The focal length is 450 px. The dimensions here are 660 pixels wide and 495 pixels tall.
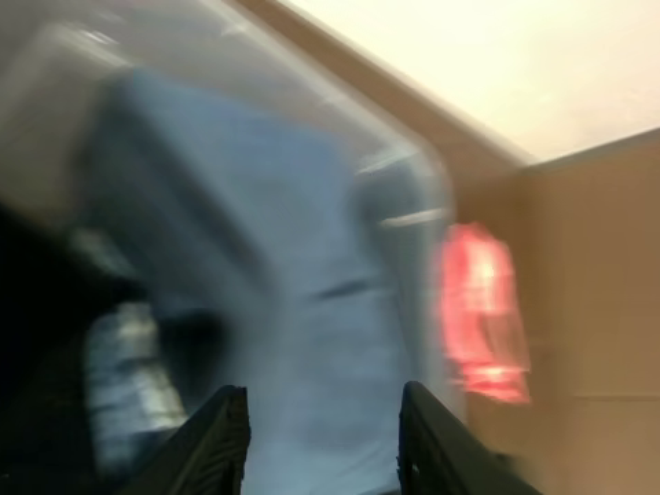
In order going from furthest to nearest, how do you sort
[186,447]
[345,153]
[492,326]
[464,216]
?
[464,216] → [492,326] → [345,153] → [186,447]

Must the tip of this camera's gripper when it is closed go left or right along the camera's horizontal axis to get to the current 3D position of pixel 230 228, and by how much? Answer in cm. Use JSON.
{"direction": "left", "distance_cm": 3.2}

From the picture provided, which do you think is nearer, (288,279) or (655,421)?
(288,279)

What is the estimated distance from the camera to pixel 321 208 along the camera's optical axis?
0.641 feet

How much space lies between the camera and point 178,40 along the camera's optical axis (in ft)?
0.98

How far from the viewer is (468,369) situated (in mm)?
451

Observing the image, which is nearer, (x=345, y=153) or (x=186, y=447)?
(x=186, y=447)

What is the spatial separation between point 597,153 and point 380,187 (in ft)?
2.36

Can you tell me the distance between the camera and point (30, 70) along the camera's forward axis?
22.2 cm

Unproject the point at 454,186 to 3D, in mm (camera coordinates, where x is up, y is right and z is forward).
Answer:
(80, 162, 591)

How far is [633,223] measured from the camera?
747mm

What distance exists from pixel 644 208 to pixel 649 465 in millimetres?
401

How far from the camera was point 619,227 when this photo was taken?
75.9 cm

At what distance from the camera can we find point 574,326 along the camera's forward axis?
0.78 meters

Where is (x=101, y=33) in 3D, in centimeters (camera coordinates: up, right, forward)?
(12.6, -13.6, 25.7)

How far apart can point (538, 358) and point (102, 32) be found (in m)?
0.71

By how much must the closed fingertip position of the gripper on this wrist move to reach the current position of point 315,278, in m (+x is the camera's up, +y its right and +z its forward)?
(0.021, -0.001, 0.086)

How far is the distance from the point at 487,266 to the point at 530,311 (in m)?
0.24

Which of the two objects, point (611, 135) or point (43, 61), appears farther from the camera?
point (611, 135)

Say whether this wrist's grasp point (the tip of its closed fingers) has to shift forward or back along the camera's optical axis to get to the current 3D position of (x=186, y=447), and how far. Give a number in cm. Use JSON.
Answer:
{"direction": "back", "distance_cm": 2.9}

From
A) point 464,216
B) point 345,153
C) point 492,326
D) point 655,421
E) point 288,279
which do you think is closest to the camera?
point 288,279

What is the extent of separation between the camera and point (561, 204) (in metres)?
0.82

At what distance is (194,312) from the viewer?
160 mm

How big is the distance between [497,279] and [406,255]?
0.36m

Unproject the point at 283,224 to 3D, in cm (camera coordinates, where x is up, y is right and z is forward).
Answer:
(0.9, -1.9, 17.8)

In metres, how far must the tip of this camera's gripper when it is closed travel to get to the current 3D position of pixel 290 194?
0.11

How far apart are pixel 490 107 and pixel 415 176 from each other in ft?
1.50
